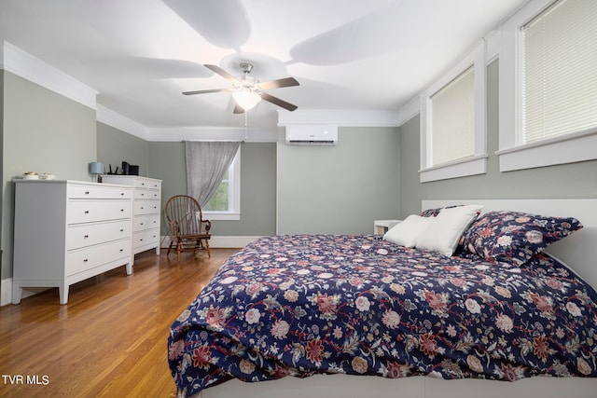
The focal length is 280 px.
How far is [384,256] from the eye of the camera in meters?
1.93

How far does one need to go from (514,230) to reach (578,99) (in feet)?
2.94

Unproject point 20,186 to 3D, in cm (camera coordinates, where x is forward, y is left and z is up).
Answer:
(269, 268, 12)

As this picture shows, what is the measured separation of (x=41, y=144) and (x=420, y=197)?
4.49 metres

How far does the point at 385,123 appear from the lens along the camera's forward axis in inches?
176

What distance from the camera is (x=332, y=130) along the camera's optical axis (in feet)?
14.3

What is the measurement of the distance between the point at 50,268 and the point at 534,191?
4119 millimetres

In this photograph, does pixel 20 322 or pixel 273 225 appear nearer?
pixel 20 322

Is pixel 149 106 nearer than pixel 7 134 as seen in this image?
No

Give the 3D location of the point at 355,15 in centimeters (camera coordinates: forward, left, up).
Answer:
(213, -44, 140)

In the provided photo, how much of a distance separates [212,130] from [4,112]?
126 inches

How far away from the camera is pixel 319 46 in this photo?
255cm

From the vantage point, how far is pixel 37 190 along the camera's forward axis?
2684 millimetres

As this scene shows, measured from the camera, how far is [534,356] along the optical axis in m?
1.20

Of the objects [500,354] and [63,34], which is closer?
[500,354]

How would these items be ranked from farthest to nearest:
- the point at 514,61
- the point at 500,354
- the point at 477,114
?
the point at 477,114 → the point at 514,61 → the point at 500,354

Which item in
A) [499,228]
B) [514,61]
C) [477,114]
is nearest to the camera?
[499,228]

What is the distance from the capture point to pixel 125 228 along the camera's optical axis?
3.66 m

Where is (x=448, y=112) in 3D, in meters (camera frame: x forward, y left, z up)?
(3.10, -1.66, 0.96)

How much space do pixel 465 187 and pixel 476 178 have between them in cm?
17

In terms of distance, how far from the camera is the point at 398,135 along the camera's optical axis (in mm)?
4484

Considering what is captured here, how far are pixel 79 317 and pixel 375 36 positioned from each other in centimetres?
346

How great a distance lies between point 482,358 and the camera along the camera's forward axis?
1.19 m
